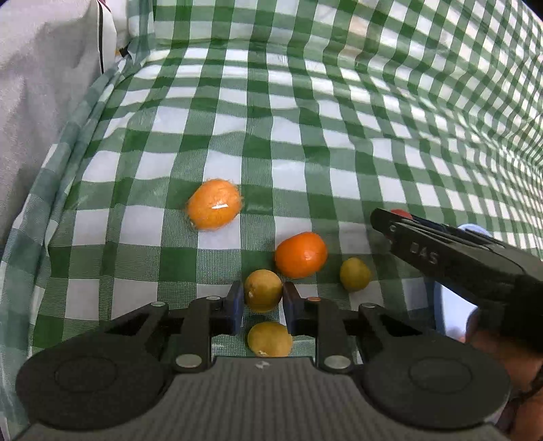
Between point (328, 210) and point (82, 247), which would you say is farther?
point (328, 210)

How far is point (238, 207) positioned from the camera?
18.8 cm

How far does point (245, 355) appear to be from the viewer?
0.515 feet

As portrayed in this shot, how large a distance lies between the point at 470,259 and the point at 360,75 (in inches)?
15.22

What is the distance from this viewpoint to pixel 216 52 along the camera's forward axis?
1.034 feet

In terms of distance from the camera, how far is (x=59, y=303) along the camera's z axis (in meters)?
0.137

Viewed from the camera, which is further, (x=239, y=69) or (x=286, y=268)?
(x=239, y=69)

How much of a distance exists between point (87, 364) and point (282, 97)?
1.044 feet

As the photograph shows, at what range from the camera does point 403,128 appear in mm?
322

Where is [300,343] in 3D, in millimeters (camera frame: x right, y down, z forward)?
(26, 86, 170)

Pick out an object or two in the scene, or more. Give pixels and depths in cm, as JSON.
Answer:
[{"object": "green-checked cloth", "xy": [305, 142], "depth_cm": 25.7}, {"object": "small yellow fruit", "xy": [263, 294], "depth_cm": 14.1}, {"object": "paler orange fruit", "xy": [214, 204], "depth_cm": 17.6}, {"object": "deep orange fruit", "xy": [301, 254], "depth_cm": 17.0}]

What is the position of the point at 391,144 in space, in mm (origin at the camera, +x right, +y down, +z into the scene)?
(166, -108, 291)

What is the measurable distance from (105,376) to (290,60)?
42.7 centimetres

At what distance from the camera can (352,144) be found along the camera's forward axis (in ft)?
0.895

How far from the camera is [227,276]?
0.182 metres

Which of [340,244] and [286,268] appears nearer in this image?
[286,268]

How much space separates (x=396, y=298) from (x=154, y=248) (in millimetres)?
212

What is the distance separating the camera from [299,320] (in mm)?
99
